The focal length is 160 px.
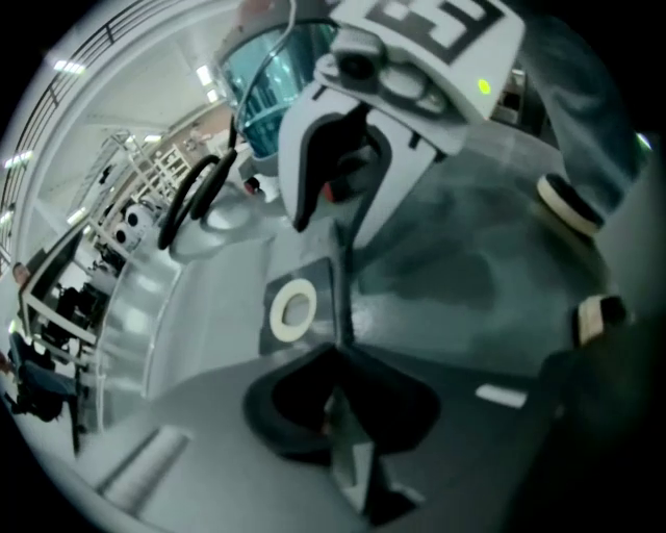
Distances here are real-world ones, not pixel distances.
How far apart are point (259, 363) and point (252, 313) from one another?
5.7 centimetres

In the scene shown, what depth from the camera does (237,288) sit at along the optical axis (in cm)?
20.6

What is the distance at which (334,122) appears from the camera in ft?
0.290

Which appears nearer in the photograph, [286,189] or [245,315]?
[286,189]

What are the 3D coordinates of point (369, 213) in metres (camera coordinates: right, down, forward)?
(0.026, -0.039, 0.109)

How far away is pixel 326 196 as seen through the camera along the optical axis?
0.260m

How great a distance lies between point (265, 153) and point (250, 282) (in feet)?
0.914

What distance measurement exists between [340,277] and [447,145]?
0.140 m

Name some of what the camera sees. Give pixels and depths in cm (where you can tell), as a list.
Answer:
- teal see-through canister (260,89)
- dark square collar (302,308): 15.3 cm
- black hose (197,203): 34.8 cm

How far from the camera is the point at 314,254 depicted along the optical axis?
177 mm

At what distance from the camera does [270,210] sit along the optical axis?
0.329m

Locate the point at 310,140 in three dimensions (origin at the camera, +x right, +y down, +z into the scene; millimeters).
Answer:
(-18, -95, 97)

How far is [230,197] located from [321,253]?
0.491m

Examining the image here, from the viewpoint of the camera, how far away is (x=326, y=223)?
20.7cm

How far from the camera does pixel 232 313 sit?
0.173m

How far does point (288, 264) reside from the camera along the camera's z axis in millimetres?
184

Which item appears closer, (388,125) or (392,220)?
(388,125)

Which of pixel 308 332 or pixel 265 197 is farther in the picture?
pixel 265 197
